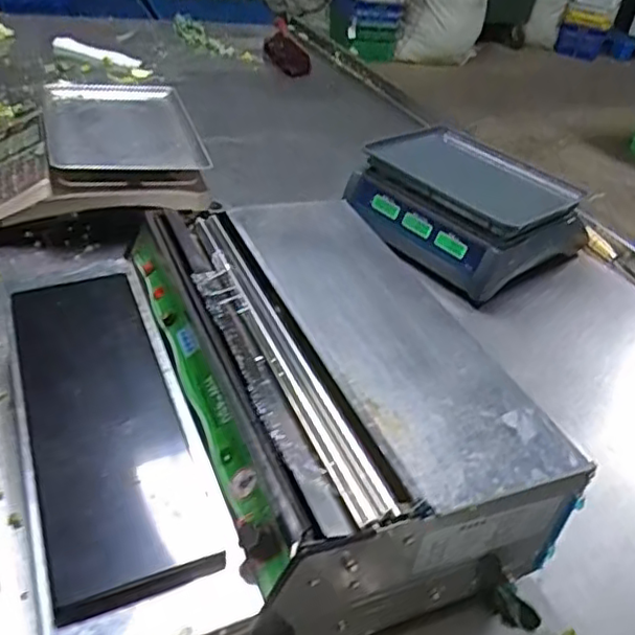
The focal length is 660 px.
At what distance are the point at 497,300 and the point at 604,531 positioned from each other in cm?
43.3

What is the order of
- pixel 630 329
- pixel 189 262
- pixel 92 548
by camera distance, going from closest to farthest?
pixel 92 548
pixel 189 262
pixel 630 329

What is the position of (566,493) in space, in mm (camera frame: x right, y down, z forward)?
(208, 147, 552)

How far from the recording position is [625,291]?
1.107 m

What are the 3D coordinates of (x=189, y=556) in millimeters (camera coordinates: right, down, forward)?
(-93, 175, 482)

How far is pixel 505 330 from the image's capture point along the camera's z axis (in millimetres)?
1007

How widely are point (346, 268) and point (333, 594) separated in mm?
375

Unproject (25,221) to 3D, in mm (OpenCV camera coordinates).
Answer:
(-432, -143, 974)

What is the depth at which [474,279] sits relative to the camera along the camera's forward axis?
1.027 meters

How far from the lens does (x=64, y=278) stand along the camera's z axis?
0.750 meters

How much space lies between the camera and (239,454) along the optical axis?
561mm

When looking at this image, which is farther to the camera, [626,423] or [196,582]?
[626,423]

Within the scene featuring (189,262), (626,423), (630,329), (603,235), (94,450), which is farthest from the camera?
(603,235)

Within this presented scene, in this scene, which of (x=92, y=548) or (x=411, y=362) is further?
(x=411, y=362)

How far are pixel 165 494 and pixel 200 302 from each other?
0.213 metres

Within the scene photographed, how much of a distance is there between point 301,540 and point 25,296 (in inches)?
17.15

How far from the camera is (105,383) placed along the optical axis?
623 millimetres

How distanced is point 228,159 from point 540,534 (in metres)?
1.047

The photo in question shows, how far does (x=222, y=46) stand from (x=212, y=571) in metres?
2.086

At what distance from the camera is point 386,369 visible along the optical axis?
0.612m

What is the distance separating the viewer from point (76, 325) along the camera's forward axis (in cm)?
68.6

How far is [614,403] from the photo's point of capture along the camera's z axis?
89.3cm

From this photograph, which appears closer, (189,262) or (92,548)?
(92,548)
